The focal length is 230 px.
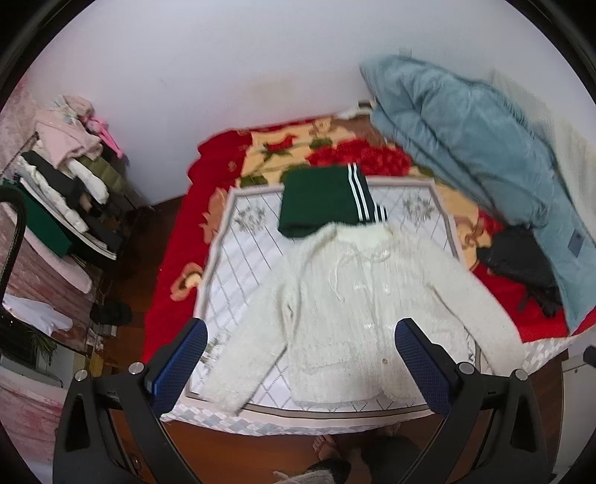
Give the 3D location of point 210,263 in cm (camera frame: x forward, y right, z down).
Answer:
(72.8, -30.7, 3.8)

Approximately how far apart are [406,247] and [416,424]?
79.9cm

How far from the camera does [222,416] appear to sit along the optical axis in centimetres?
45.8

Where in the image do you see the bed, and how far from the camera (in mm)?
(171, 268), 734 mm

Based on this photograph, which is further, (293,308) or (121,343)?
(121,343)

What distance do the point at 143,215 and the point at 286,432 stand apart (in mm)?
2027

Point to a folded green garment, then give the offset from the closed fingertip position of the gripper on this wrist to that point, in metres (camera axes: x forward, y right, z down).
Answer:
[317,205], offset (0.554, 0.054, -0.180)

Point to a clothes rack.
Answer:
(67, 186)

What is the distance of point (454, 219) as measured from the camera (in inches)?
26.32

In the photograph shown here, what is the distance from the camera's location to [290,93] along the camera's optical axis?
1063mm

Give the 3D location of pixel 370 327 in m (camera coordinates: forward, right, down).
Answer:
(0.541, 0.183, 0.194)

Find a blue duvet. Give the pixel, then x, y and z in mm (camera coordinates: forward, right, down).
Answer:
[477, 149], at (525, 603, -349)

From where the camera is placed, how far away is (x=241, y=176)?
38.37 inches

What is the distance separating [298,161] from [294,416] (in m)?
0.968

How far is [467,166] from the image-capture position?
0.597 m

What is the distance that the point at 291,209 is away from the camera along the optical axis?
27.59 inches

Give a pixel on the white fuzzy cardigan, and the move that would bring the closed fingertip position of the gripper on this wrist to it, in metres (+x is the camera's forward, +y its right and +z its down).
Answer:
(358, 305), offset (0.450, 0.158, 0.110)

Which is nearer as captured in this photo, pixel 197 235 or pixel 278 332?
pixel 278 332

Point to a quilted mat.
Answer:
[246,253]

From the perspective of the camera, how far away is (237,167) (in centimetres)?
102.4

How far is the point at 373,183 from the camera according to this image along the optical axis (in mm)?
818

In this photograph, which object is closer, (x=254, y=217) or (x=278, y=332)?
(x=278, y=332)

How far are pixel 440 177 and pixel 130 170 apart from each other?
6.802ft
